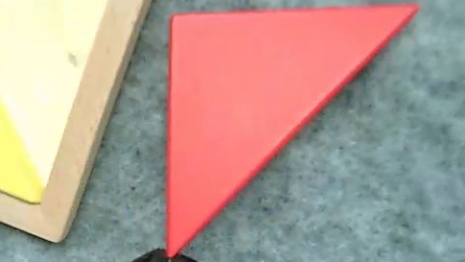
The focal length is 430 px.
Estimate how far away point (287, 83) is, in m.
0.117
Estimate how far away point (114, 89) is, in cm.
12.7
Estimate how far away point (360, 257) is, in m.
0.137
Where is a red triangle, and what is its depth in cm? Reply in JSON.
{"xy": [254, 73], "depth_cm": 11.9}
